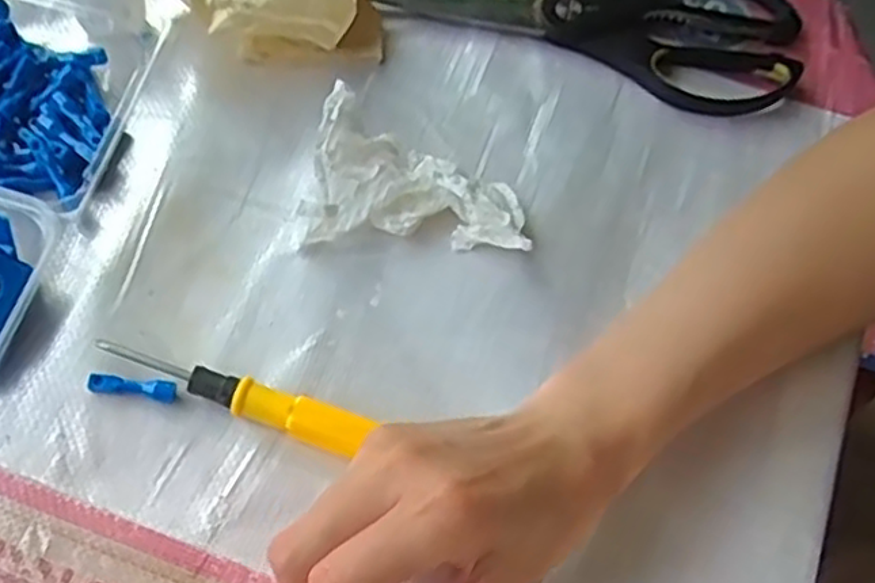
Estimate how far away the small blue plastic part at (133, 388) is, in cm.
36.0
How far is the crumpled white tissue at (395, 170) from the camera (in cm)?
37.8
